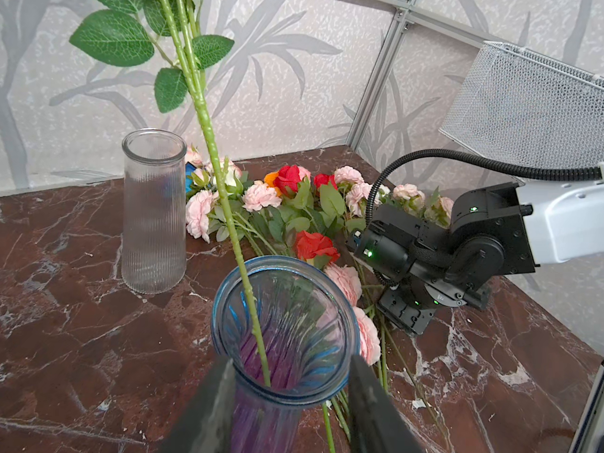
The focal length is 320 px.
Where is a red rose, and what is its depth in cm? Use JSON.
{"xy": [324, 178], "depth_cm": 70.0}
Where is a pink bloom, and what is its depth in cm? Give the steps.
Pixel: (371, 336)
Endpoints: (364, 312), (372, 364)
Span in pixels = sqrt((372 - 364)**2 + (364 - 312)**2) = 53 px
True span ~ 6.2 cm
Distance = focal length * true span / span in pixels = 320 * 6.2 / 53 = 37.4 cm
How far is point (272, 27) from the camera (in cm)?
65.0
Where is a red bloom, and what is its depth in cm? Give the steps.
Pixel: (312, 243)
Endpoints: (294, 245), (336, 248)
Span in pixels = sqrt((336 - 294)**2 + (248 - 245)**2) = 42 px
True span ~ 7.2 cm
Distance = focal length * true span / span in pixels = 320 * 7.2 / 42 = 54.9 cm
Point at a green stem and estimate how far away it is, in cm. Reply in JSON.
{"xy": [327, 437], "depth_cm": 36.4}
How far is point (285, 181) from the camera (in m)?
0.617
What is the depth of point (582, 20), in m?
0.570
